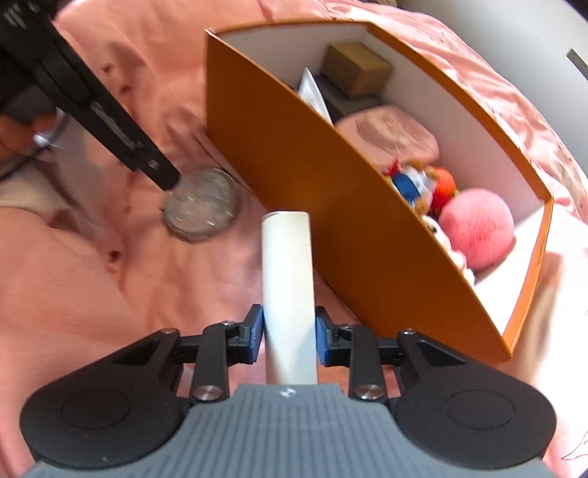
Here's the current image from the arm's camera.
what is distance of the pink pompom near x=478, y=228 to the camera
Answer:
20.6 centimeters
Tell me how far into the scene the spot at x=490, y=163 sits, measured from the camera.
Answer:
23.5 centimeters
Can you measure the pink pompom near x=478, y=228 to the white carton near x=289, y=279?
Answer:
19.3 centimeters
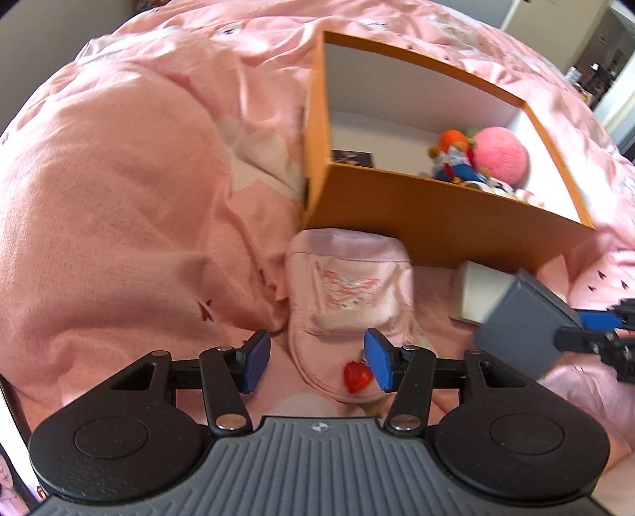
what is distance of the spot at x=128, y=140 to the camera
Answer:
14.9 centimeters
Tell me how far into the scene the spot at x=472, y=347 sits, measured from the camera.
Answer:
25.5 centimeters
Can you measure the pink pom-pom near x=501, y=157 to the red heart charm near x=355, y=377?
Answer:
30.9 centimeters
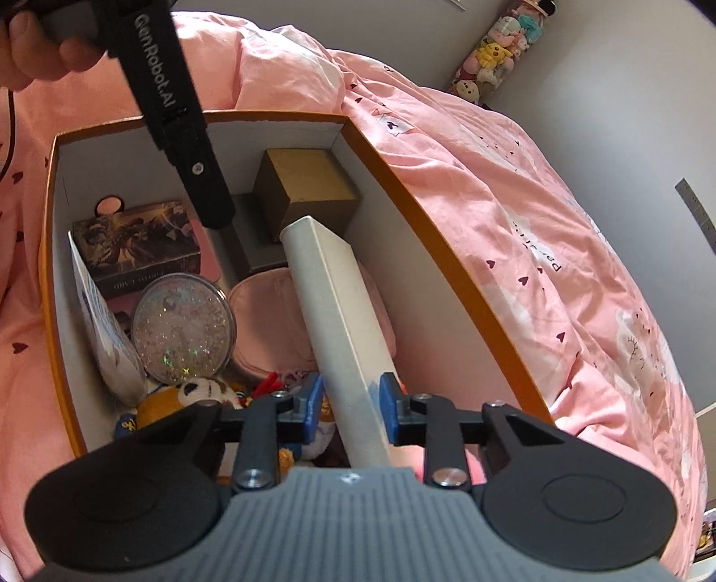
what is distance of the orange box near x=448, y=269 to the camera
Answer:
20.4 centimeters
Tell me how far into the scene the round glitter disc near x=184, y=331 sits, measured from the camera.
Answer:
18.2 centimeters
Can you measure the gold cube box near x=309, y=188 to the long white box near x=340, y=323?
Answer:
11.2 centimeters
